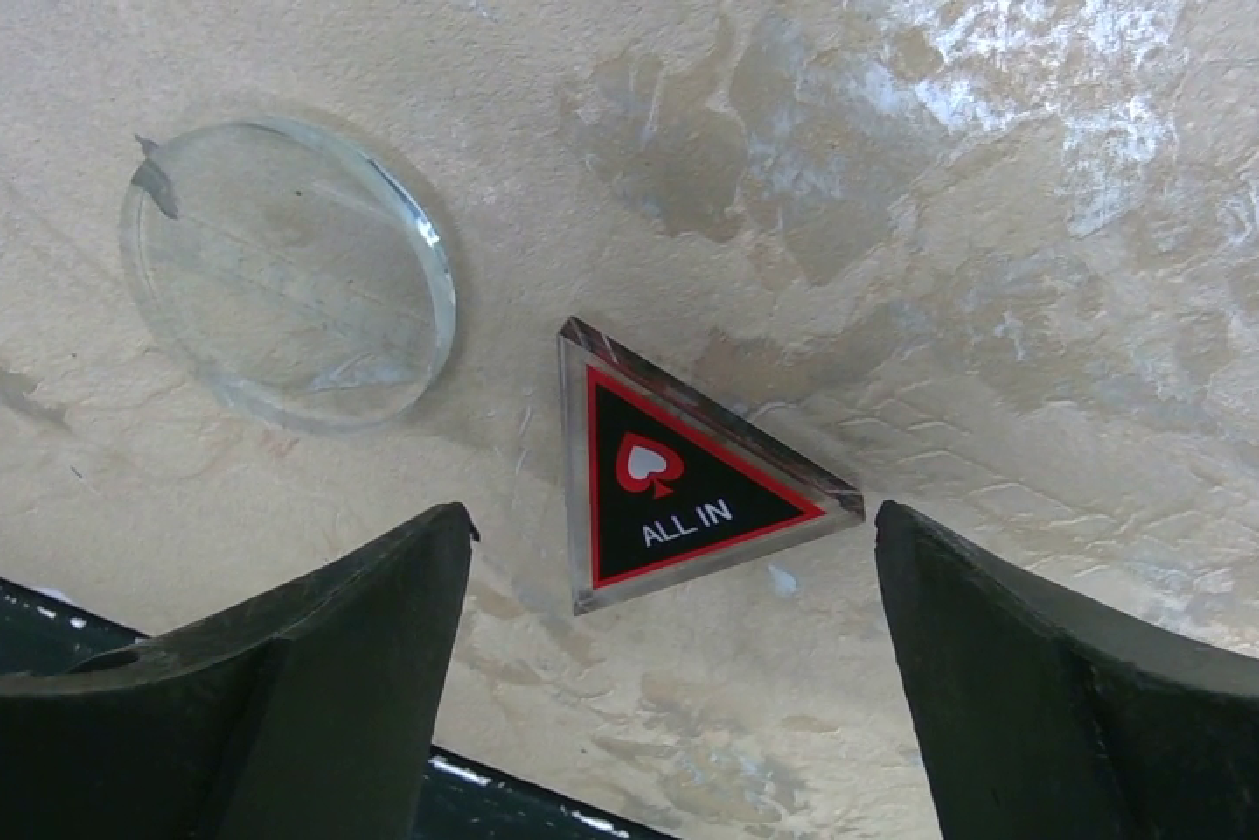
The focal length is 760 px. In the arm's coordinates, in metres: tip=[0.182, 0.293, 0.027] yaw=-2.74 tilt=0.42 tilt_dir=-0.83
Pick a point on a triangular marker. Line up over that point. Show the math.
Triangular marker: pixel (691, 473)
Where the gripper would land: (677, 525)
Offset right in the image: about 0.004 m
Offset up in the image: about 0.014 m
Image right, in the arm's axes = (cos(yaw), sin(yaw)) = (cos(-2.74), sin(-2.74)) = (-0.920, -0.391)
Image up, in the arm's axes = (-sin(yaw), cos(yaw)) = (0.391, -0.920)
Move = offset right * image right + offset up * image up = 0.004 * (-0.920, -0.391) + 0.014 * (0.391, -0.920) = (0.002, -0.014) m
Goal = tip + move = (0.182, 0.293) + (0.002, -0.014) = (0.184, 0.279) m
Length of the move = sqrt(0.002^2 + (-0.014)^2) = 0.014 m
Lined up before the move (within 0.02 m)? 0.014 < 0.02, so yes
